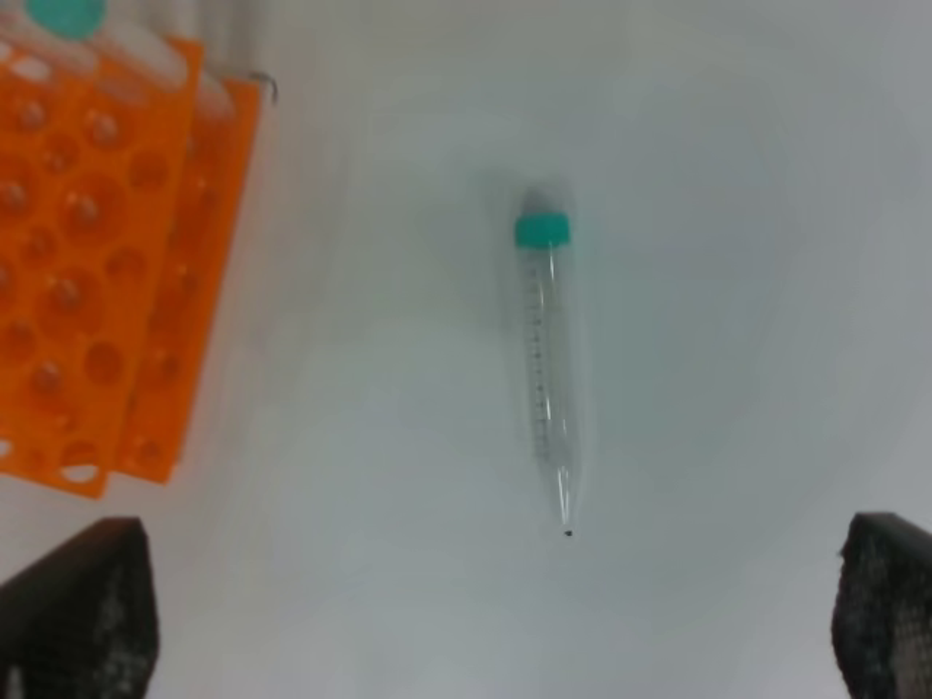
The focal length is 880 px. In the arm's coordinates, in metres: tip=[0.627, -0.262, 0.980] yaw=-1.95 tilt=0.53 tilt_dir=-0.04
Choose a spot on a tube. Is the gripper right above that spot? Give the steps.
Tube: at (546, 364)
Where the gripper would land: (564, 484)
Offset right in the image ~ -0.007 m
Offset up in the image ~ 0.047 m
Image right, in the arm's axes = (cos(yaw), sin(yaw)) = (cos(-1.95), sin(-1.95)) = (-0.370, -0.929)
Image up, in the arm's axes = (-sin(yaw), cos(yaw)) = (0.929, -0.370)
Move = offset right * image right + offset up * image up = -0.007 * (-0.370, -0.929) + 0.047 * (0.929, -0.370) = (0.046, -0.011) m
New position = tip + move = (0.627, -0.262) + (0.046, -0.011) = (0.673, -0.273) m
Length of the move = sqrt(0.046**2 + (-0.011)**2) = 0.047 m
Lined up (within 0.02 m)? 0.047 >= 0.02, so no
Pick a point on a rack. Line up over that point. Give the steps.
Rack: at (88, 262)
Where the gripper would land: (564, 484)
Offset right in the image ~ -0.173 m
Offset up in the image ~ 0.082 m
Image right, in the arm's axes = (cos(yaw), sin(yaw)) = (cos(-1.95), sin(-1.95)) = (-0.370, -0.929)
Image up, in the arm's axes = (-sin(yaw), cos(yaw)) = (0.929, -0.370)
Move = offset right * image right + offset up * image up = -0.173 * (-0.370, -0.929) + 0.082 * (0.929, -0.370) = (0.140, 0.130) m
New position = tip + move = (0.627, -0.262) + (0.140, 0.130) = (0.767, -0.132) m
Length of the move = sqrt(0.140**2 + 0.130**2) = 0.191 m
Lined up before the move (within 0.02 m)? 0.191 >= 0.02, so no
